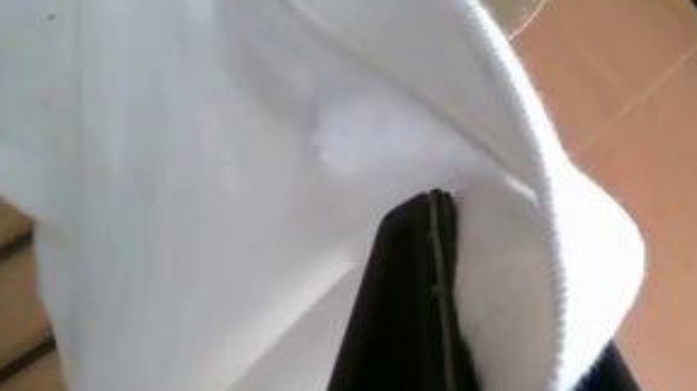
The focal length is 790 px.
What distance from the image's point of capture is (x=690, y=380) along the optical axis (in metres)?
1.36

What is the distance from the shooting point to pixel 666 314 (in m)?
1.39

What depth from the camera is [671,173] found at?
4.906ft

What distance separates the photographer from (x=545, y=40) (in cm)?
155.7

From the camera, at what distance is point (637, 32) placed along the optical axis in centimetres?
159.7
